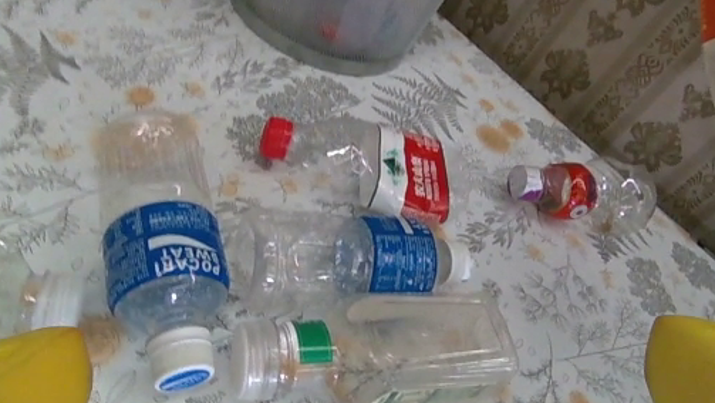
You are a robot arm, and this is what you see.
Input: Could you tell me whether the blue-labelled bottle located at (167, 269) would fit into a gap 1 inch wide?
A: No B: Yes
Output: A: No
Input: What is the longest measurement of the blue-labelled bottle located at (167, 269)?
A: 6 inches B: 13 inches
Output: A: 6 inches
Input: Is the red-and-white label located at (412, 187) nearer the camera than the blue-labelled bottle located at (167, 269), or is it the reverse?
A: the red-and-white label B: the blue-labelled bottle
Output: B: the blue-labelled bottle
